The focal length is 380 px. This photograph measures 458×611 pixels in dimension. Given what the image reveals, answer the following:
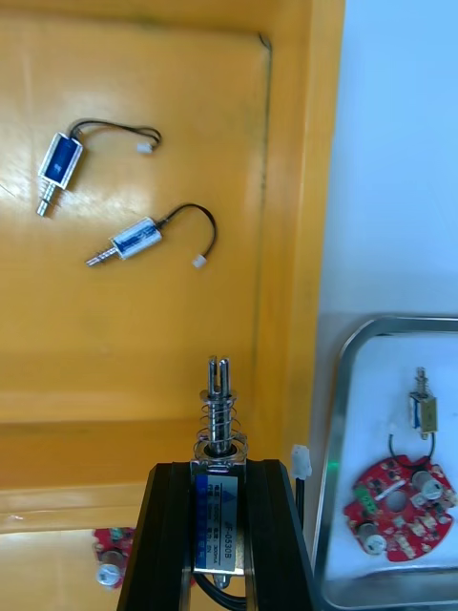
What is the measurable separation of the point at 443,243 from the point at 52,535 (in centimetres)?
37.6

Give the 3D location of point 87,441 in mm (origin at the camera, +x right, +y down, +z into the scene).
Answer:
(-92, 101, 259)

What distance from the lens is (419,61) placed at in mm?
257

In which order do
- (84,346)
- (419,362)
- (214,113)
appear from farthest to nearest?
(419,362) > (84,346) > (214,113)

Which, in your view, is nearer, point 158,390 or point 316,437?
point 158,390

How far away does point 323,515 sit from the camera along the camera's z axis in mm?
286

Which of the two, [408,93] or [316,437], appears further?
[316,437]

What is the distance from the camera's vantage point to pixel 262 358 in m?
0.268

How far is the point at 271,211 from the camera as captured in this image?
9.72 inches

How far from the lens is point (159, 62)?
237mm

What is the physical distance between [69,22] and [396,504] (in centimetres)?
42.7

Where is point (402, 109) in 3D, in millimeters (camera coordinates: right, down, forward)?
(128, -132, 261)

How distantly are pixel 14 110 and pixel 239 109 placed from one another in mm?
142

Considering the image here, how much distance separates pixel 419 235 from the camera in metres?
0.280

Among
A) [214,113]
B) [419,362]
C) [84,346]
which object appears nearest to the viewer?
[214,113]

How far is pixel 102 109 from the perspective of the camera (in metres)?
0.238

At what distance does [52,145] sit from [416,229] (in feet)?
0.847

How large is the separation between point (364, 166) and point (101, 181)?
0.601ft

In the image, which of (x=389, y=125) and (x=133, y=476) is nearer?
(x=133, y=476)

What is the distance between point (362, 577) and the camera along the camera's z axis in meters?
0.326

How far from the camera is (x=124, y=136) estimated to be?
0.242 metres

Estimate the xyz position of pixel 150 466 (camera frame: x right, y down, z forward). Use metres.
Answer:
(-0.044, 0.107, 0.235)

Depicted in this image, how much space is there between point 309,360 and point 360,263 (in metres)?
0.102
